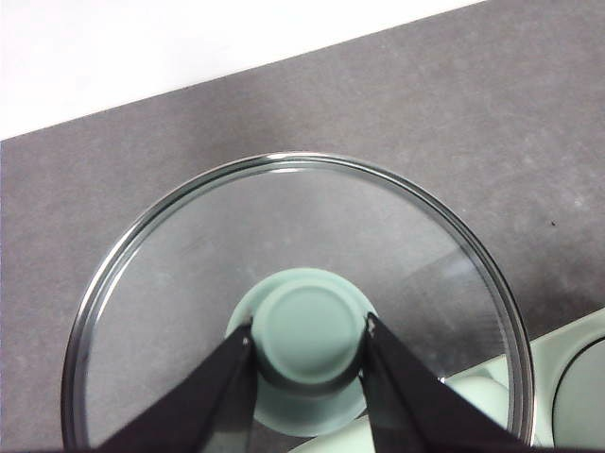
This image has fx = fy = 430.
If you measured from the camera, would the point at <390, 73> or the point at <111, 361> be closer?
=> point at <111, 361>
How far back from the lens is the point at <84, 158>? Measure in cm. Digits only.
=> 43.3
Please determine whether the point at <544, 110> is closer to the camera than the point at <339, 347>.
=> no
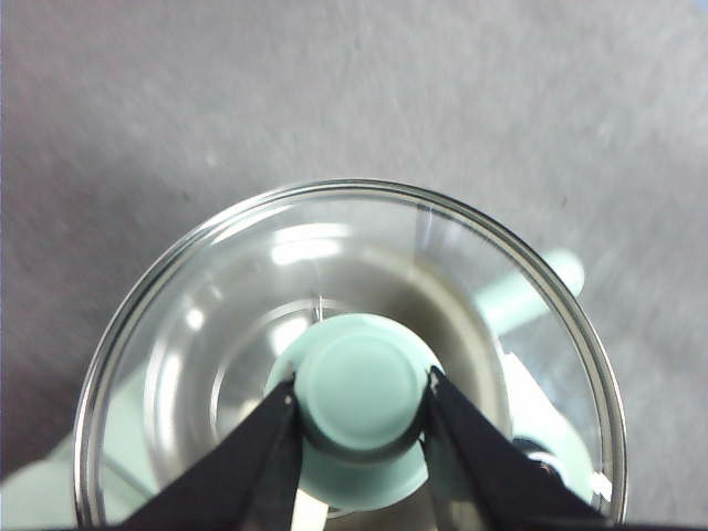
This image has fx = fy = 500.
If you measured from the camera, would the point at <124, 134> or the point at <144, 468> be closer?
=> point at <144, 468>
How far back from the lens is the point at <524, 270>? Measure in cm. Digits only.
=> 17.1
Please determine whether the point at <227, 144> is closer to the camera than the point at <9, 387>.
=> no
